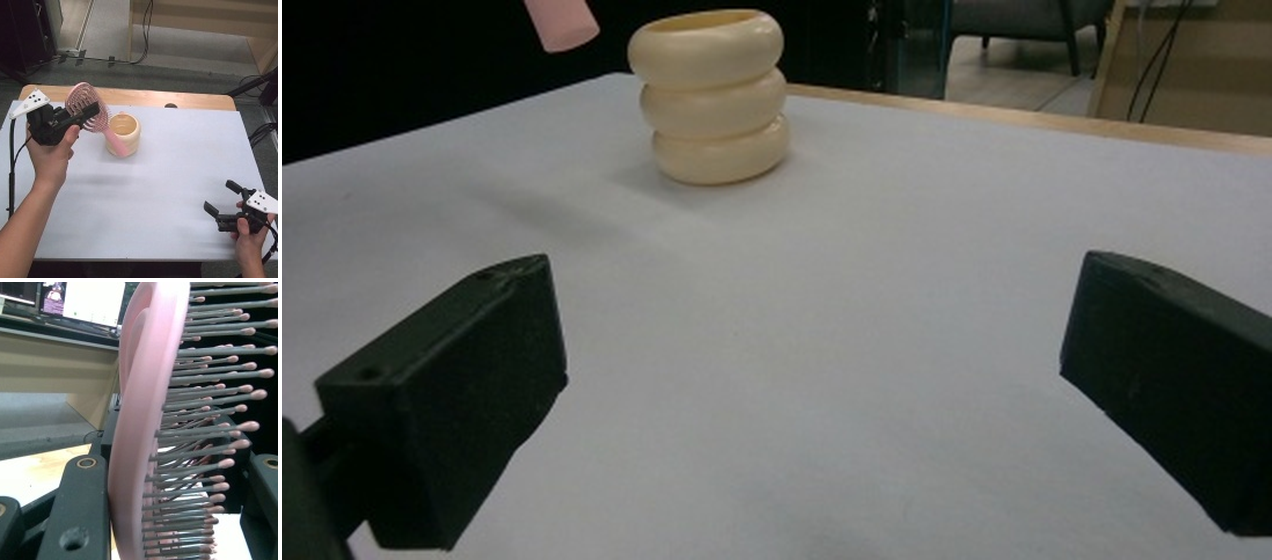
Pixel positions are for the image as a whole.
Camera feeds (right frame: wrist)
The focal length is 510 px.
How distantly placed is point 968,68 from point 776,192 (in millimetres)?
3414

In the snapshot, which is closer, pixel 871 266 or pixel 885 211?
pixel 871 266

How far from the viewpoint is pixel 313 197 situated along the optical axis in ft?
1.33

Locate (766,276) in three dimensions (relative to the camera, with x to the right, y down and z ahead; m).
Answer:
(-0.005, -0.002, 0.257)

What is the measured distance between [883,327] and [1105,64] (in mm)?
1456

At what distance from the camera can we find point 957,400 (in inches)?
7.10

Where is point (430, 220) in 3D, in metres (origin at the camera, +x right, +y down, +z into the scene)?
(-0.242, -0.041, 0.353)

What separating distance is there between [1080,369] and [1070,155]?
0.31m

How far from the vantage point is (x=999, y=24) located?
296.9 cm

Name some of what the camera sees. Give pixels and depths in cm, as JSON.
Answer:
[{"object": "cup", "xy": [715, 99], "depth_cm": 31.9}]

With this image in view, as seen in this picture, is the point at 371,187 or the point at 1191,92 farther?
the point at 1191,92

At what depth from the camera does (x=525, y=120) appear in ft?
1.80

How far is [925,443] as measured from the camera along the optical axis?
0.17 metres

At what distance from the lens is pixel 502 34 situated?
30.38 inches

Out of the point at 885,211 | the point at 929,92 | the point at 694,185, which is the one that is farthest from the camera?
the point at 929,92

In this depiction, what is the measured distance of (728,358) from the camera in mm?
211

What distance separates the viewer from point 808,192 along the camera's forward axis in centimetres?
33.2

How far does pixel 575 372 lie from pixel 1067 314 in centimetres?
20.8
